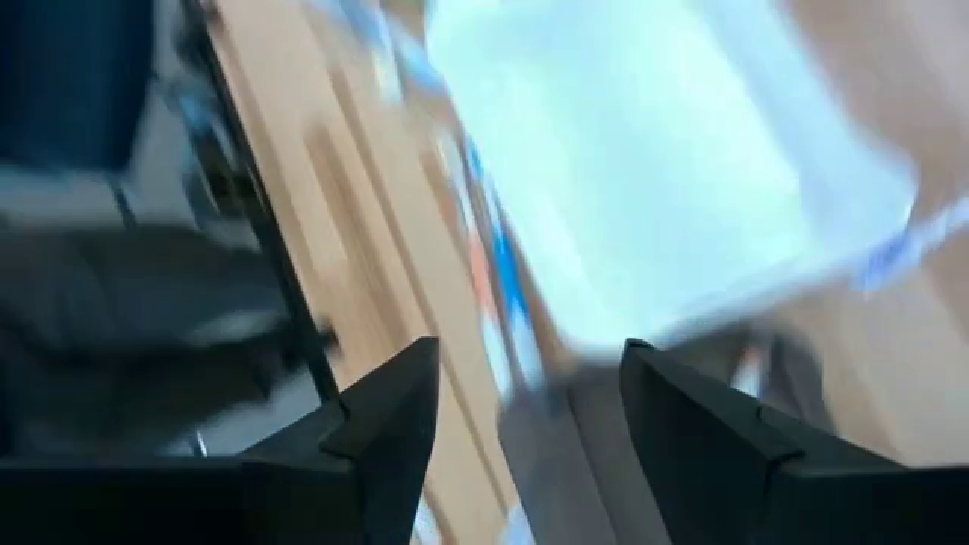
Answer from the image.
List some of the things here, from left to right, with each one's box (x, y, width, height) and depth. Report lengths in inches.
white plastic tray: [428, 0, 488, 351]; 10.7 in
gray cloth: [500, 325, 331, 220]; 11.9 in

